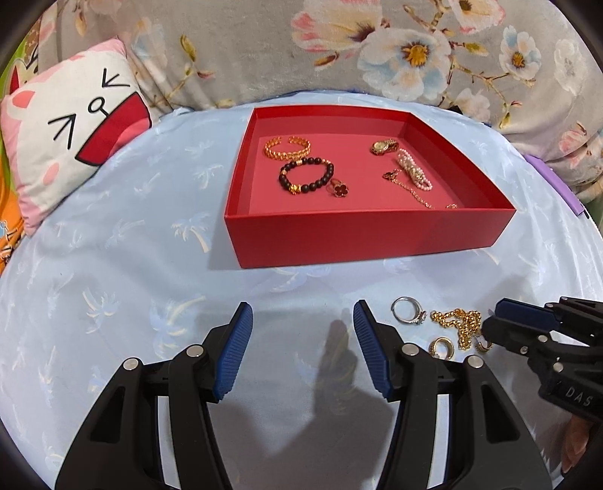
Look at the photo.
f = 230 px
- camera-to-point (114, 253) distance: 16.6 cm.
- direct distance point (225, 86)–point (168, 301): 47.3 cm.
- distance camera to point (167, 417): 8.8 cm.
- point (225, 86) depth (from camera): 40.1 cm.
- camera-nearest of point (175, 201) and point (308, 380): Point (308, 380).
